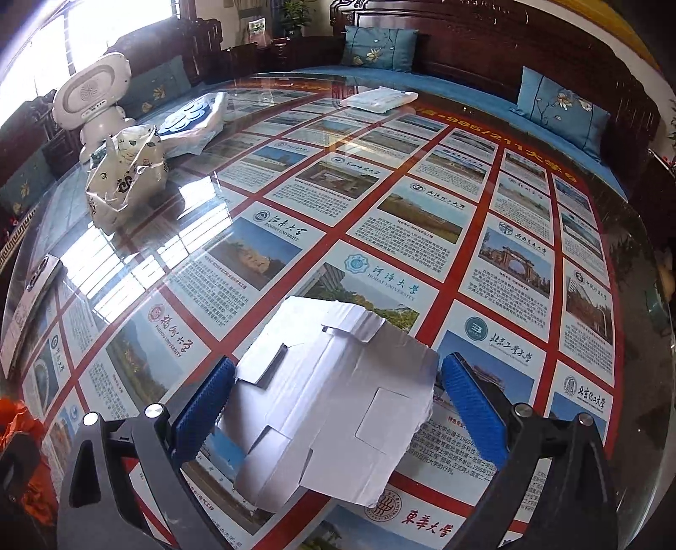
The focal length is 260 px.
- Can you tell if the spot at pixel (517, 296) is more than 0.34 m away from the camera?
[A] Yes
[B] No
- [B] No
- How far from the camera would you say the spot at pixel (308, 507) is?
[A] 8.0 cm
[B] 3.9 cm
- [A] 8.0 cm
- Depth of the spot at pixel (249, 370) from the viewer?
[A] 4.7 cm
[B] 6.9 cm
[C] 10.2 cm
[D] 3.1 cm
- [C] 10.2 cm
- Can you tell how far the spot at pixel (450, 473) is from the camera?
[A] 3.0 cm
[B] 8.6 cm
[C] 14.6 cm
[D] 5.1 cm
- [B] 8.6 cm
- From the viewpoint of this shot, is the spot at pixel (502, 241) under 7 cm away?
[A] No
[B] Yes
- [A] No
